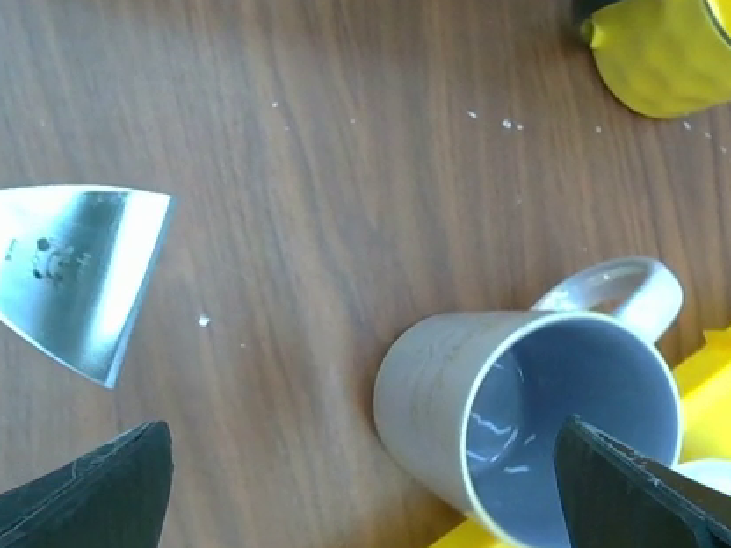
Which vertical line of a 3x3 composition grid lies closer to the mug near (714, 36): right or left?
right
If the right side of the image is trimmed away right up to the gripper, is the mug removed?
yes
